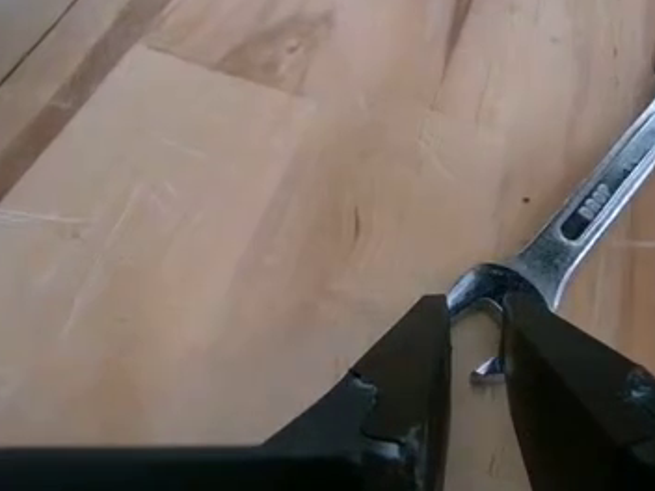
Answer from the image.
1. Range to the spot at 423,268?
About 13.2 cm
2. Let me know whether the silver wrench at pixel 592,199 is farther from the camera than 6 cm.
Yes
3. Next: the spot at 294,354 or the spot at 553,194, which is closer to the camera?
The spot at 294,354
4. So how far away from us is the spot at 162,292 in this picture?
About 12.9 cm
